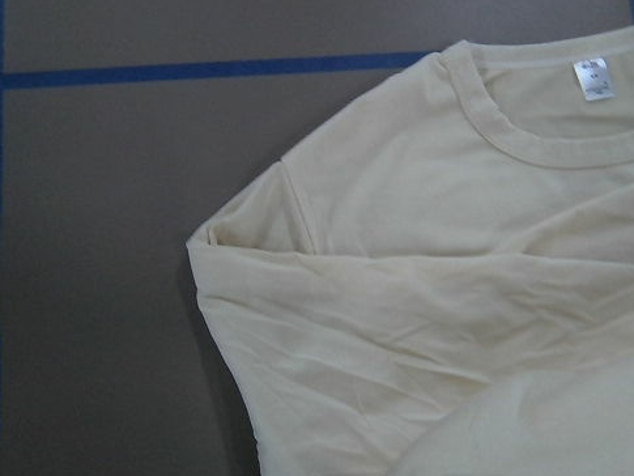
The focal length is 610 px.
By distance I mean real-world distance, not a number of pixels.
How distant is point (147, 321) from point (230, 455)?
0.284 feet

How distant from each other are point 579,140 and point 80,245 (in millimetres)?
299

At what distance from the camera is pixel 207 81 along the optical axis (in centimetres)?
36.9

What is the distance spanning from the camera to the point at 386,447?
1.075ft

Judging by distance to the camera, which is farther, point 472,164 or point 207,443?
point 472,164

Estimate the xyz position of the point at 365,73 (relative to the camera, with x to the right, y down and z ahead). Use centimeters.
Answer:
(3.0, -10.1, 37.1)

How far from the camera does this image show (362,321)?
34.2cm

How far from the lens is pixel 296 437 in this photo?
0.32 meters

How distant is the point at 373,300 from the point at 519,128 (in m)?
0.14

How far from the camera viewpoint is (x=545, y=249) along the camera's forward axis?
0.35 meters

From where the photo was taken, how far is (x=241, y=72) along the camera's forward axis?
37.0cm

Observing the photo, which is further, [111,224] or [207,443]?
[111,224]

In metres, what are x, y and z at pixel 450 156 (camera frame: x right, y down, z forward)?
(0.079, -0.049, 0.357)

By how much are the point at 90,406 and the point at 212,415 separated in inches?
2.57

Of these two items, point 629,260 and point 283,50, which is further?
point 283,50

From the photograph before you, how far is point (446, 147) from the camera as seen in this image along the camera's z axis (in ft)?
1.18

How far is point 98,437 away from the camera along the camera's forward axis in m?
0.33

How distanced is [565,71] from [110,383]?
0.32 m

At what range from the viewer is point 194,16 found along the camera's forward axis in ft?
1.24

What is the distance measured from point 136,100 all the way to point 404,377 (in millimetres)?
225

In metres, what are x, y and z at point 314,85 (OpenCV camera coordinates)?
(-0.001, -0.093, 0.370)
